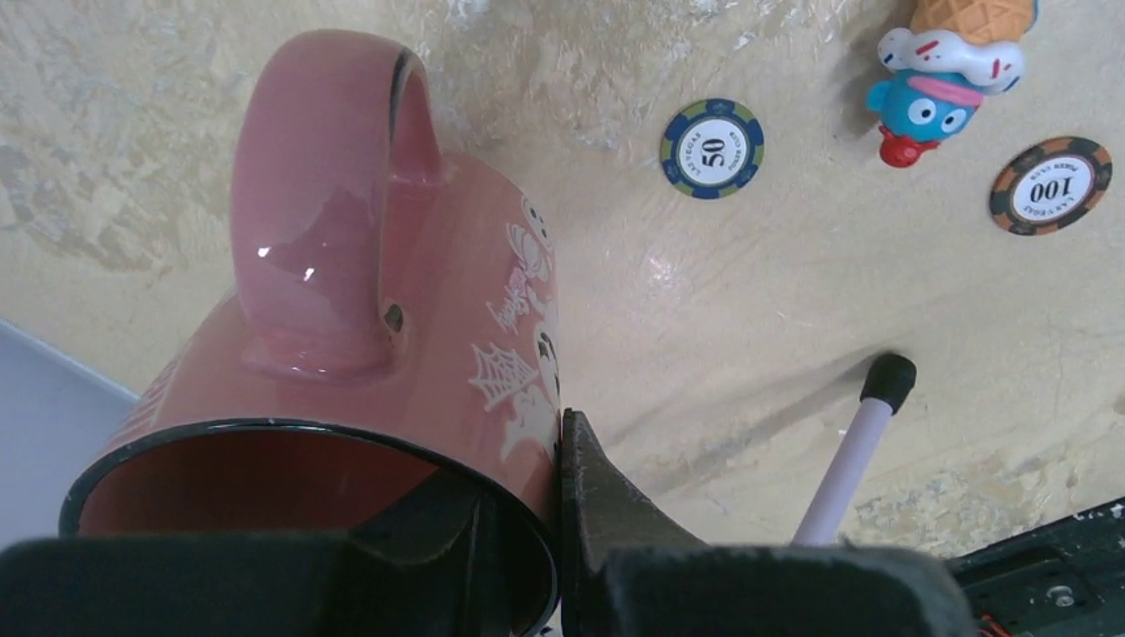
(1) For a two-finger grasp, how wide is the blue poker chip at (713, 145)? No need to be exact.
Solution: 40mm
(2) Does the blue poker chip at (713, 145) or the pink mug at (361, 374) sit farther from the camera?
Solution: The blue poker chip
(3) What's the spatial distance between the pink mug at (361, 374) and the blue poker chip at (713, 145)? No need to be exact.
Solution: 180mm
